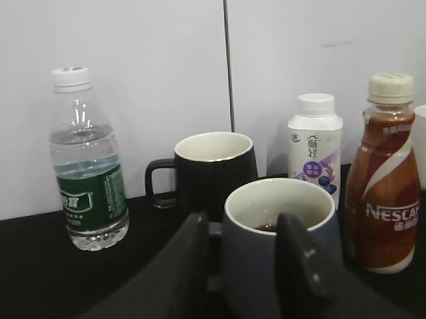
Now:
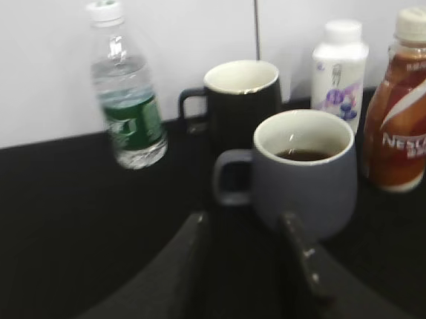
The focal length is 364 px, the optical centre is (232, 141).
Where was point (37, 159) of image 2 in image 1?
out of view
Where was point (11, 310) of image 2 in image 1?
out of view
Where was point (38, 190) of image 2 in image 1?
out of view
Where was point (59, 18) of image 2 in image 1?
out of view
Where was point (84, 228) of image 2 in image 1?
out of view
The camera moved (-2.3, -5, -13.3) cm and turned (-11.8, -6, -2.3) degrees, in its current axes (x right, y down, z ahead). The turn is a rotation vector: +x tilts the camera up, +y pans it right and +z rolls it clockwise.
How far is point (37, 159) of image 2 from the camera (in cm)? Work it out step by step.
Same point in image 1: out of view, so can't triangulate
Estimated depth ≈ 61.9 cm
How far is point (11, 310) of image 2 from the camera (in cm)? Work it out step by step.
Same point in image 1: out of view, so can't triangulate
Estimated depth ≈ 37.5 cm
